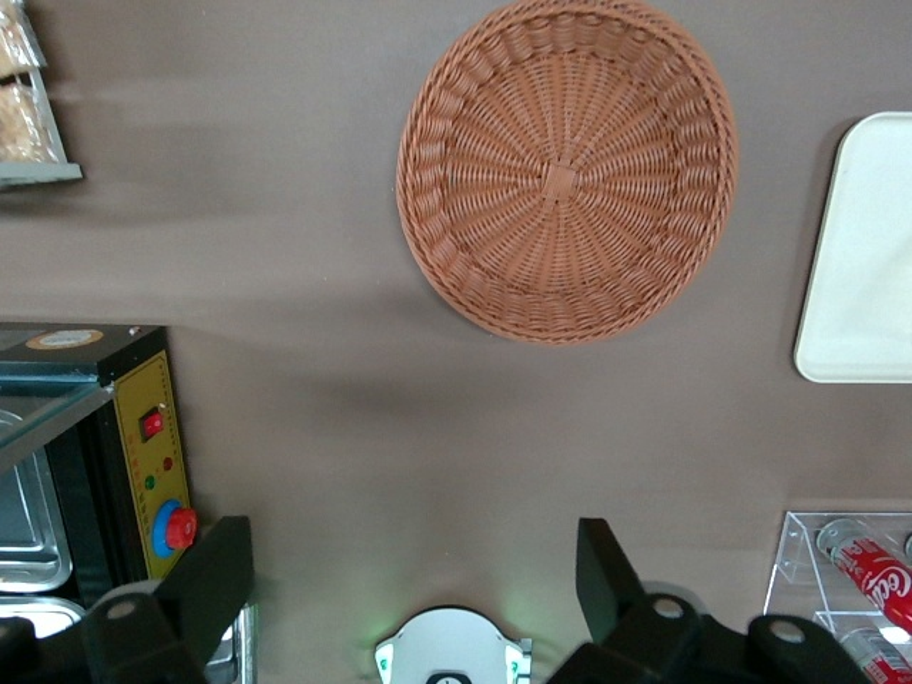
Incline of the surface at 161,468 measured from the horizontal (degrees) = 88
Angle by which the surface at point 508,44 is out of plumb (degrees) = 31
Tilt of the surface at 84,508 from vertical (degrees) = 78
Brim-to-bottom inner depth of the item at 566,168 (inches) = 1.9
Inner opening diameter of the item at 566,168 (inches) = 10.8
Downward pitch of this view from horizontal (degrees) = 72
